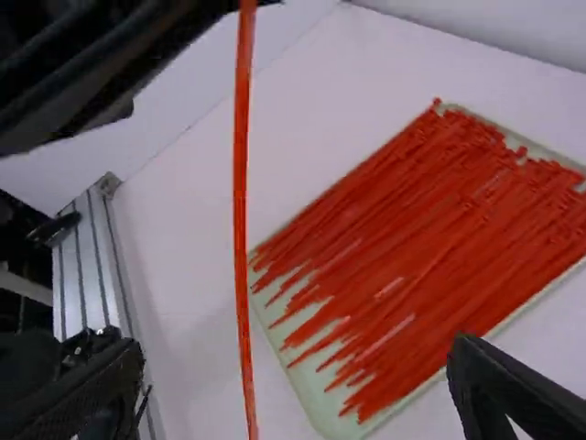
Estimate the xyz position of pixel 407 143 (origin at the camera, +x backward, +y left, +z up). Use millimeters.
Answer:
(-474, -150, 107)

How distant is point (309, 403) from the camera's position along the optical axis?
363 millimetres

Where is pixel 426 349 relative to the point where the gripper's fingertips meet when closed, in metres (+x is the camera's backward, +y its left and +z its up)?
(-0.243, -0.124, -0.084)

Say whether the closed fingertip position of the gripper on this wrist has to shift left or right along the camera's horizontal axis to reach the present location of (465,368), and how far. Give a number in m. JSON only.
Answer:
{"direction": "right", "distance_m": 0.041}

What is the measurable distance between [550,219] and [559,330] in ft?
0.348

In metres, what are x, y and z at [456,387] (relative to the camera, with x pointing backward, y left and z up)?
(-0.092, -0.042, -0.042)

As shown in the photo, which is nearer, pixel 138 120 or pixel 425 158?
pixel 425 158

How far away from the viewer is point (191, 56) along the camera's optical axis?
0.690 metres

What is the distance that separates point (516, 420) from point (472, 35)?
0.638m

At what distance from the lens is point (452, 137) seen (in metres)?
0.454

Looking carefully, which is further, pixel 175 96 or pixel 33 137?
pixel 175 96

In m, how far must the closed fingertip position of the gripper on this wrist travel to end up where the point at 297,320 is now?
0.334

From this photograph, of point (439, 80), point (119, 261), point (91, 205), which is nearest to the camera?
point (439, 80)

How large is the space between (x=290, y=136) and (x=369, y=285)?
0.312 meters

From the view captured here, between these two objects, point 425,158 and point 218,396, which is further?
point 425,158

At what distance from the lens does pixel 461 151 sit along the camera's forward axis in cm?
43.3

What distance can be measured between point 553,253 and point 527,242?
23 mm

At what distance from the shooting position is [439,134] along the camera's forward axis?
0.465 metres

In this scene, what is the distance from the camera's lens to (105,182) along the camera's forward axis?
0.742 m

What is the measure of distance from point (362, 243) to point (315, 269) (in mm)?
66

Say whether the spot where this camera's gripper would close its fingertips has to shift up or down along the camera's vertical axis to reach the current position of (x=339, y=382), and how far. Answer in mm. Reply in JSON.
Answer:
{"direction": "down", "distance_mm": 124}

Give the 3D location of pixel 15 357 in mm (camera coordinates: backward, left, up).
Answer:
(-322, 253, -121)

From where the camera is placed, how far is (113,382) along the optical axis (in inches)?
3.18

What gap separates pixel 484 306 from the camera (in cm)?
33.4

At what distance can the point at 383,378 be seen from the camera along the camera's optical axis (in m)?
0.342

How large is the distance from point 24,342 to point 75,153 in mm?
467

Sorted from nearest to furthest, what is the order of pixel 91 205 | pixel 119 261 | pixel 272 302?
1. pixel 272 302
2. pixel 119 261
3. pixel 91 205
